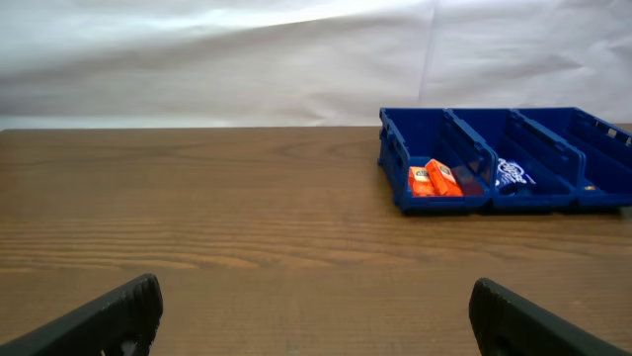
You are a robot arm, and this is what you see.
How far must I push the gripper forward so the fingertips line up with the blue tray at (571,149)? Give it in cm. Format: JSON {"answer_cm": 28.3}
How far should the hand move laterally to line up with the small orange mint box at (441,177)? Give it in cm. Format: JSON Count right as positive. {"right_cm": 14.6}
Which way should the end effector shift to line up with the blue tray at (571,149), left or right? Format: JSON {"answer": "right"}
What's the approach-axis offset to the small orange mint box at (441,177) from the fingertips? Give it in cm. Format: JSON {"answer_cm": 29.5}
